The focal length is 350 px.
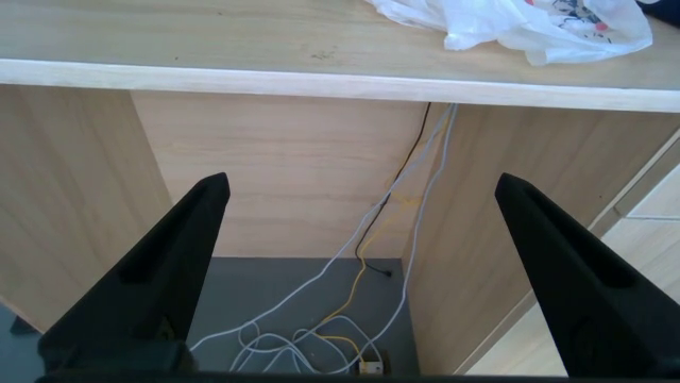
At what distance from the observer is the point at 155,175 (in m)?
0.87

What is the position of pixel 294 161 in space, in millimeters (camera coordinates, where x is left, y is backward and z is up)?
(103, -902, 111)

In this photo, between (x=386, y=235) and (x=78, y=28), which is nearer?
(x=78, y=28)

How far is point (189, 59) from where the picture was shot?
26.8 cm

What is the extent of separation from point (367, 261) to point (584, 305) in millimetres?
1145

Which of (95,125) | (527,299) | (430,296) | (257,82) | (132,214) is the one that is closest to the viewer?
(257,82)

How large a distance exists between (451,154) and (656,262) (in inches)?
15.91

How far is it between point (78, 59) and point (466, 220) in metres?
0.68

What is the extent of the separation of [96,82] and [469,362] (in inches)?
30.65

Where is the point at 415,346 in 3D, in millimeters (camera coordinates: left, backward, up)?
(-246, -1067, -428)

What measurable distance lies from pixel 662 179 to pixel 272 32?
41.7cm

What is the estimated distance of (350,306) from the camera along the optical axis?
3.682 ft

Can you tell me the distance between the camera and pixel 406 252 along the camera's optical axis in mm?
1177

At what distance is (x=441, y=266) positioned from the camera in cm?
87.6

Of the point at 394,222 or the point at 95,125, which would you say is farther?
the point at 394,222

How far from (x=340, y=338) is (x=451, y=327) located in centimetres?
36.9

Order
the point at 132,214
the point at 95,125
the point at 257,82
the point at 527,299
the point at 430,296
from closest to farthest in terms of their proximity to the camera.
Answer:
the point at 257,82, the point at 527,299, the point at 95,125, the point at 132,214, the point at 430,296

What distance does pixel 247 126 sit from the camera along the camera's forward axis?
81.7 centimetres

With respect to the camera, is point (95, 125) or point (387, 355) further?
point (387, 355)

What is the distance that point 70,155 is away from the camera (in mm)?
590

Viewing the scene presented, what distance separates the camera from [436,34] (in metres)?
0.32

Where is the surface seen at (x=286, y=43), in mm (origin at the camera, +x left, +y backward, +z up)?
(41, -292, 135)

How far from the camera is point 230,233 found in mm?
1123
